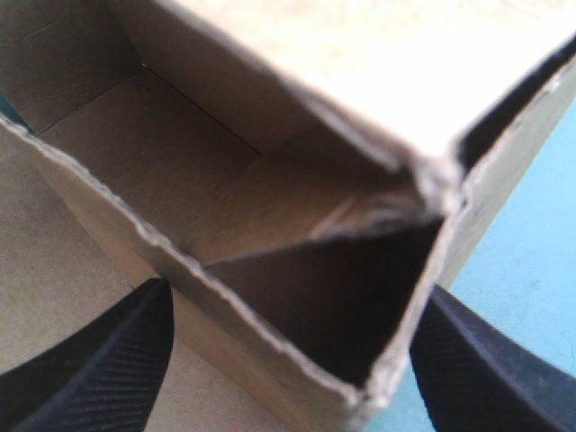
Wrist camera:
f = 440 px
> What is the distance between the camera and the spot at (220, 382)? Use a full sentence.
Relative to the camera, the spot at (220, 382) sits at a depth of 22.3 centimetres.
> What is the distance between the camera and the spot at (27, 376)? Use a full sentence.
Relative to the camera, the spot at (27, 376) sits at a depth of 7.3 centimetres.
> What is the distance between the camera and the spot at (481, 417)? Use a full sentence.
Relative to the camera, the spot at (481, 417) sits at a depth of 8.2 centimetres.
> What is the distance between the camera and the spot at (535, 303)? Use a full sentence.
Relative to the camera, the spot at (535, 303) sits at a depth of 24.5 centimetres.
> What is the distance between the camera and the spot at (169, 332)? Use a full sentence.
Relative to the camera, the spot at (169, 332) sits at a depth of 11.9 centimetres.
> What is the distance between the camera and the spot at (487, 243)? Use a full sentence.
Relative to the camera, the spot at (487, 243) sits at a depth of 26.6 centimetres.
